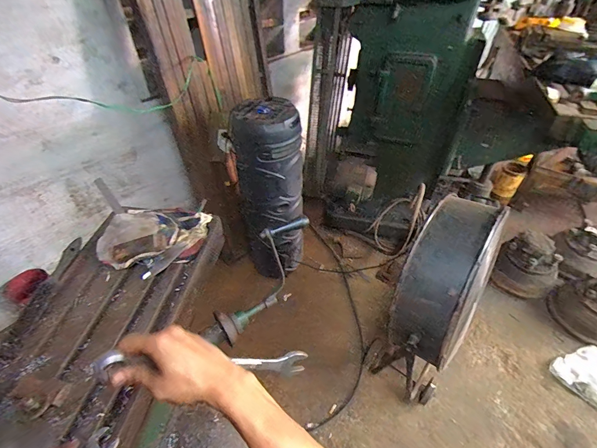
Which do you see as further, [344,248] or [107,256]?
[344,248]

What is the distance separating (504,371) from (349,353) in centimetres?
66.8

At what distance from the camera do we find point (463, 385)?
4.662ft

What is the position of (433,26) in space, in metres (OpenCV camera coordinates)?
(0.583, -0.855, 1.439)

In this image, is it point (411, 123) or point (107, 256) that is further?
point (411, 123)

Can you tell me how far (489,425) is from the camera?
1319 millimetres

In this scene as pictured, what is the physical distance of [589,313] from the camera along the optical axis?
1.529m

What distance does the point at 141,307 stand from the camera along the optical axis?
2.045 feet

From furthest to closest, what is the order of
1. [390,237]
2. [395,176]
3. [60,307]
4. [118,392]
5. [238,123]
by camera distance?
[390,237]
[395,176]
[238,123]
[60,307]
[118,392]

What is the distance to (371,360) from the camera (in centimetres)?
144.8

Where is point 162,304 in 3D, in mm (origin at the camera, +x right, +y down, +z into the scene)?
(-258, 154, 633)

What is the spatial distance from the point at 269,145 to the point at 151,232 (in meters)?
0.699

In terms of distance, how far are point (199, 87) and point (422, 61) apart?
102.0 centimetres

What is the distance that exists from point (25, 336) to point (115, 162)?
44.52 inches

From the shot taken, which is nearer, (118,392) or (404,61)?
(118,392)

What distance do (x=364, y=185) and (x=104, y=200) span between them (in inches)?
49.11

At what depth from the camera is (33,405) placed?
1.537ft

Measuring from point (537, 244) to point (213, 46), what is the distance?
5.835 ft

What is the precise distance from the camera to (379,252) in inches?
81.51

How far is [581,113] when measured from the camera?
1.049 metres

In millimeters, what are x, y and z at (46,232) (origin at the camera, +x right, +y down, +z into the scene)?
(-1096, 36, 1447)

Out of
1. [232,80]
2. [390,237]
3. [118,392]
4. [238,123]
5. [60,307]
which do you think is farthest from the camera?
[390,237]

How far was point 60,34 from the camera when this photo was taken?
3.899 feet
